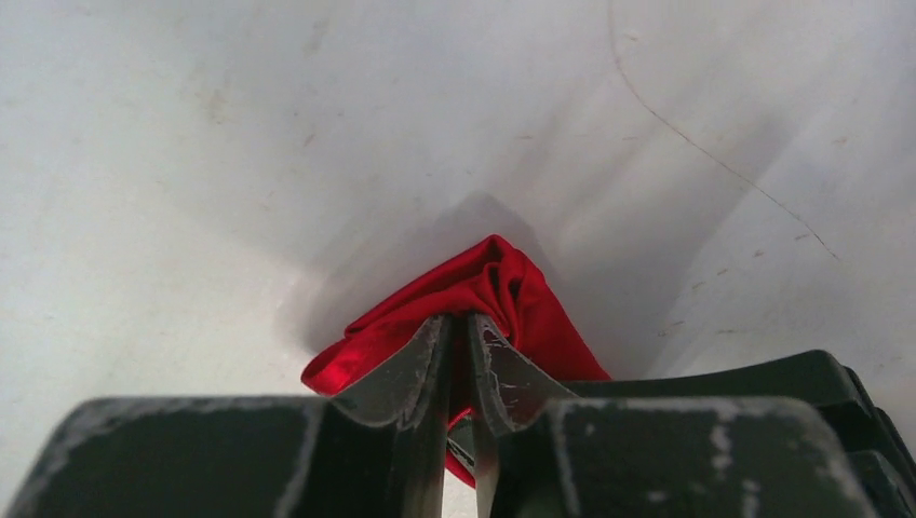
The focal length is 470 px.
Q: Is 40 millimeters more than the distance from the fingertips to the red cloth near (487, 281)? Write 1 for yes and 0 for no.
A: 1
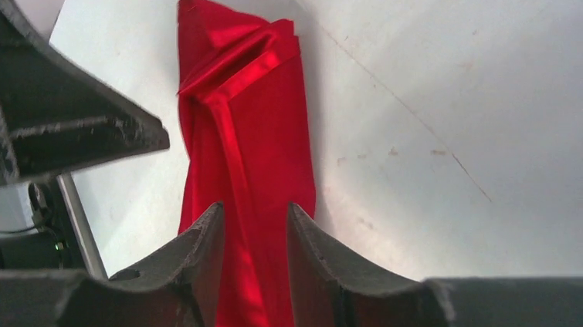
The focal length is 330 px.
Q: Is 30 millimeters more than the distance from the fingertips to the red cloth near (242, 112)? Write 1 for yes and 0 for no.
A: 0
